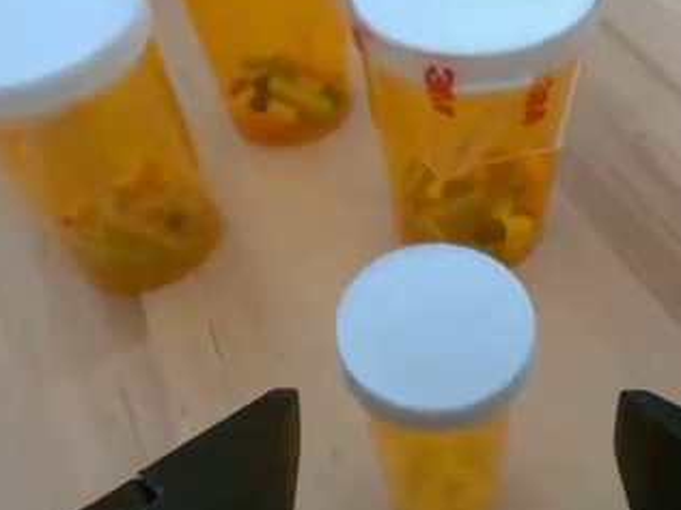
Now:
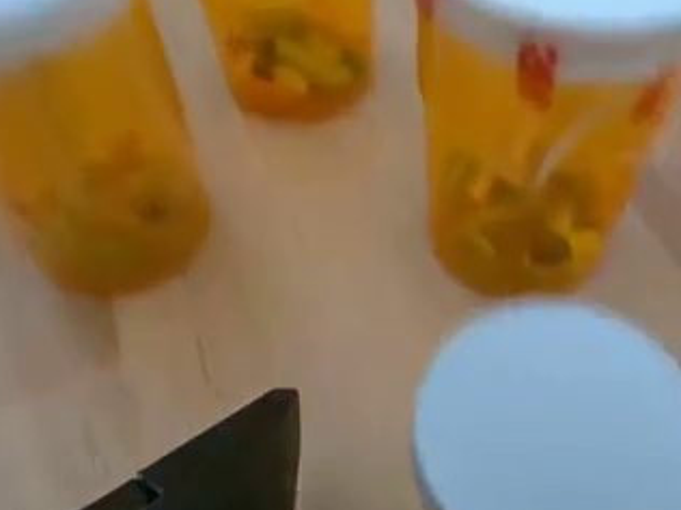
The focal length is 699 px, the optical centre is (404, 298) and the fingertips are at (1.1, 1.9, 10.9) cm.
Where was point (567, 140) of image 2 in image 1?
[479, 142]
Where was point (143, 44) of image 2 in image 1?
[157, 91]
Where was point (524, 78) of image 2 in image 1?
[433, 94]
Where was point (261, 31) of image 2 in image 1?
[255, 73]
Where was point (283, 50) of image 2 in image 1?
[274, 88]
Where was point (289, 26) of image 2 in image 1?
[280, 69]
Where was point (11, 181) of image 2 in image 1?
[62, 201]
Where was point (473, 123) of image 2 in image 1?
[409, 134]
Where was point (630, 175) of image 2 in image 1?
[550, 169]
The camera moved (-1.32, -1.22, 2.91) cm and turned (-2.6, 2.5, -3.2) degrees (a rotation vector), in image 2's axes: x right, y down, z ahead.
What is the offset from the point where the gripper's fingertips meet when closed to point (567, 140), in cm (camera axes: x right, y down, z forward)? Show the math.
In image 1: (479, 142)
Lens distortion: small
Without the rotation = (479, 142) rotated by (2.6, -2.5, 3.2) degrees = (458, 113)
Disparity in x = 458 − 567 = -109 px
Pixels from centre = 458 − 404 = 54 px
Depth = (focal length × move right − pixels from centre × move ahead) / disparity = (699 × (-1.32) − 54 × 2.91) / (-109) = (-922.68 − 157.14) / (-109) = -1079.82 / (-109) = 9.9 cm
Right of the camera = (x − centre x) × depth / focal length = (567 − 404) × 9.9 / 699 = 2.3 cm
Down from the camera = (y − centre y) × depth / focal length = (140 − 298) × 9.9 / 699 = -2.2 cm
From the fingertips = (right, down, depth) − fingertips = (2.3, -2.2, 9.9) − (1.1, 1.9, 10.9) = (1.2, -4.1, -1.0) cm
Would the fingertips close on that exact spot? no
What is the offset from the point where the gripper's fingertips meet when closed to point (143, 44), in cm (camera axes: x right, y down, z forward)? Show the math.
In image 1: (157, 91)
Lens distortion: small, but the parallax is too slight for a reliable depth
Depth ≈ 11.0 cm
Right of the camera = (x − centre x) × depth / focal length = (143 − 404) × 11.0 / 699 = -4.1 cm
Down from the camera = (y − centre y) × depth / focal length = (44 − 298) × 11.0 / 699 = -4.0 cm
From the fingertips = (right, down, depth) − fingertips = (-4.1, -4.0, 11.0) − (1.1, 1.9, 10.9) = (-5.2, -5.9, 0.1) cm
Would the fingertips close on that exact spot? no
